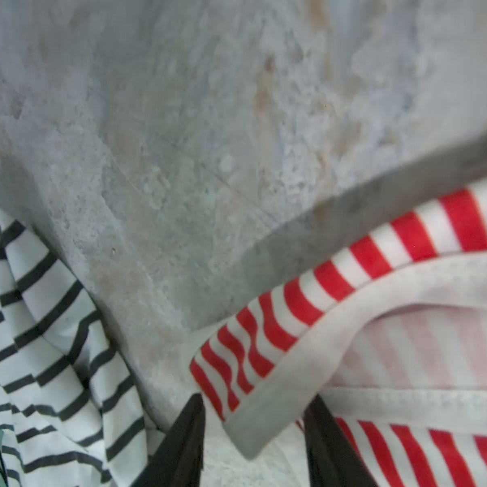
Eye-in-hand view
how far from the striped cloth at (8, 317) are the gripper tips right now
11.8 cm.
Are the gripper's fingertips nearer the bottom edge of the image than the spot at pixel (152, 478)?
No.
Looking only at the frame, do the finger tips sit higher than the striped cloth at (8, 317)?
No.
